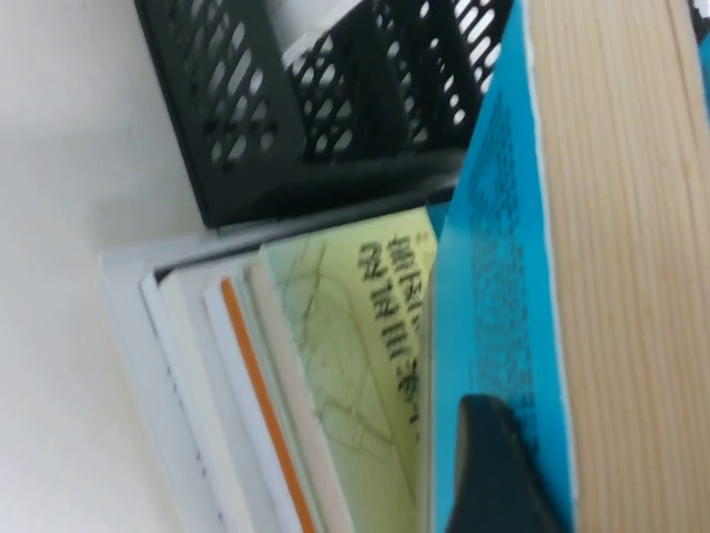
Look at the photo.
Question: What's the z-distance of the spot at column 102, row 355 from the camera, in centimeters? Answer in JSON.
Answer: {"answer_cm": 35.2}

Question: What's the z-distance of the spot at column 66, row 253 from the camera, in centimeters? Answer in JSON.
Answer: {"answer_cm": 35.5}

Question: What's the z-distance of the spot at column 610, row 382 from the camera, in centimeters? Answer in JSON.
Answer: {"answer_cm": 8.8}

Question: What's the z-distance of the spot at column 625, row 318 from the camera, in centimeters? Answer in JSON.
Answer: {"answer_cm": 8.8}

